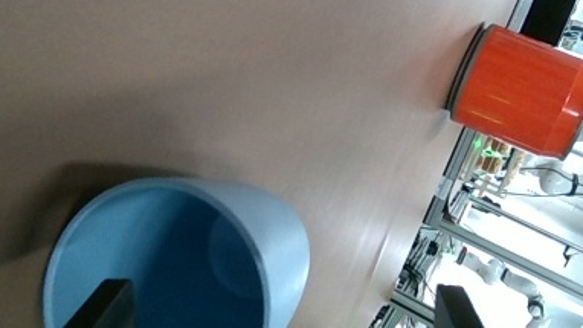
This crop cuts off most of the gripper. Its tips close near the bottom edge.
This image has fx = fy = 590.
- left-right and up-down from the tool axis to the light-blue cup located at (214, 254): left by 4 cm and down by 2 cm
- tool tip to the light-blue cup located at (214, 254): 12 cm
